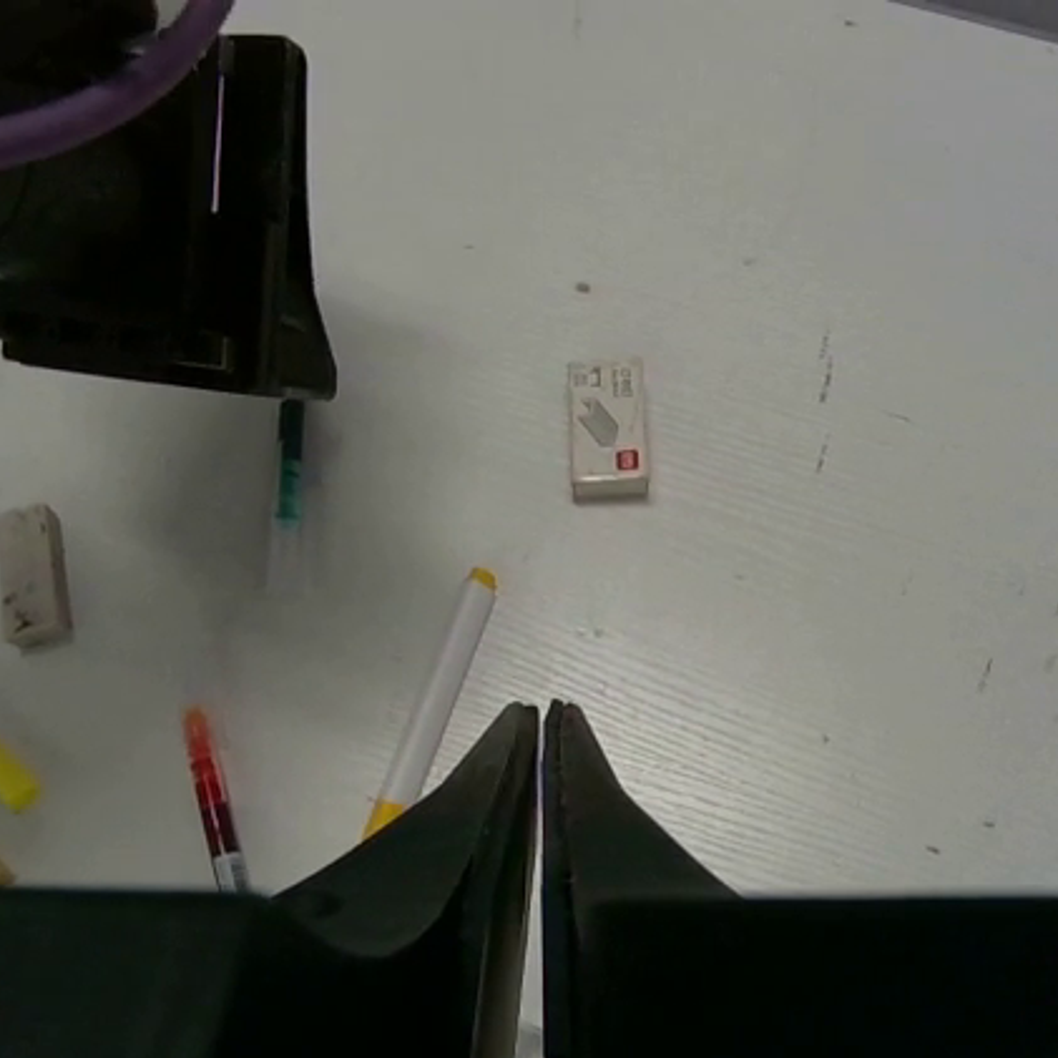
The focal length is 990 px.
**Question:** width check, the smaller tan eraser @ x=33, y=576 vs 4 cm: is it wider
**Answer:** No

**Question:** How far off is the smaller tan eraser @ x=33, y=576 from the red pen @ x=227, y=860? Answer in a sentence.
**Answer:** A straight line from the red pen @ x=227, y=860 to the smaller tan eraser @ x=33, y=576 would be 13.5 cm long.

**Question:** Please tell me the depth of the red pen as seen from the camera. Answer in a sentence.
**Answer:** In camera coordinates, the red pen has a depth of 33.6 cm.

